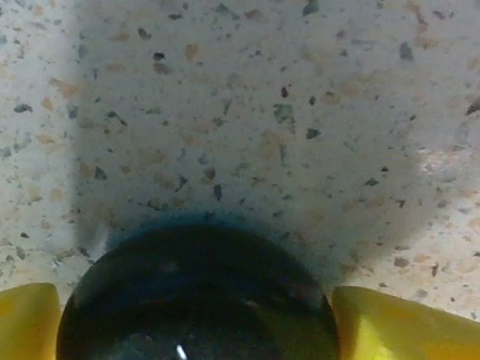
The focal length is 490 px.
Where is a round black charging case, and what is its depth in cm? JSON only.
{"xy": [196, 328], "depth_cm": 7.3}
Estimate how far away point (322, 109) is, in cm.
7.9
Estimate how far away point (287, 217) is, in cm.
8.8
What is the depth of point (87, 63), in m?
0.078
